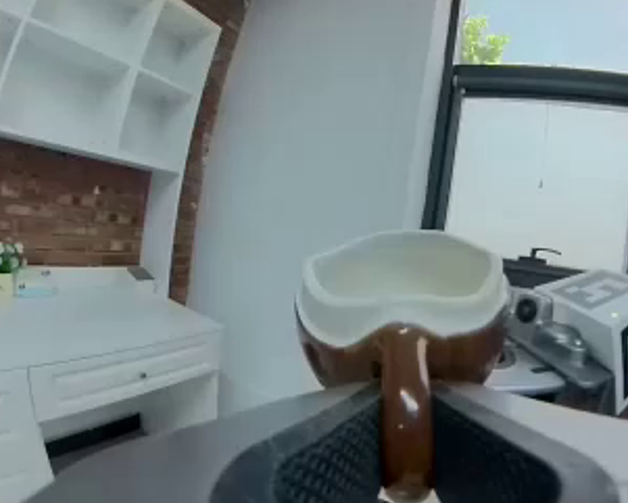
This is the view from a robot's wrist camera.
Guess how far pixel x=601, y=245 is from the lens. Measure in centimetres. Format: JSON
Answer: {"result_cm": 91.3}
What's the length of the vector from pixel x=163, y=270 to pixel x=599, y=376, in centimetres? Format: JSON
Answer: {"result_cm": 147.1}
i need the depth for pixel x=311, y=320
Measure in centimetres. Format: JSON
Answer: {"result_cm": 11.9}
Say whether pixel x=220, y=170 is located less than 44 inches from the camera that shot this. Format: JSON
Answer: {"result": false}
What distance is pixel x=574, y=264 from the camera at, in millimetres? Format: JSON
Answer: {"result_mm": 982}
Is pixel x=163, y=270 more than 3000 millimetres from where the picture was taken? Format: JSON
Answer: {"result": false}
